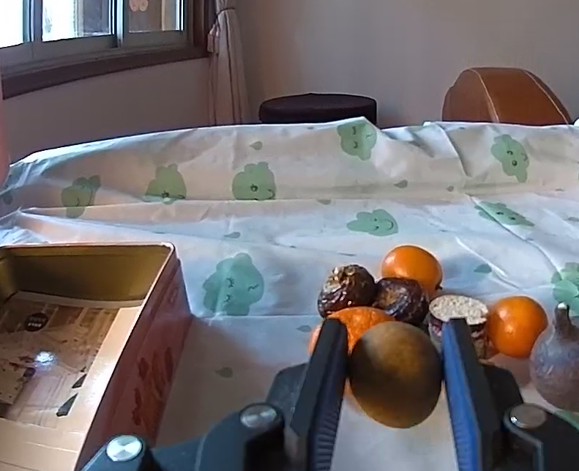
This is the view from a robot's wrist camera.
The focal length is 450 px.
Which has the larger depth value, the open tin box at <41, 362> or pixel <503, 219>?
pixel <503, 219>

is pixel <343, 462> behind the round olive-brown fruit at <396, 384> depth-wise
yes

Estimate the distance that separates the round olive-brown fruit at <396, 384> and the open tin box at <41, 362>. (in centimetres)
22.0

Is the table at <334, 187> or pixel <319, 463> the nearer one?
pixel <319, 463>

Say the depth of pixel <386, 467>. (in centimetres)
16.3

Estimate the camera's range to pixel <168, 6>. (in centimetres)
209.4

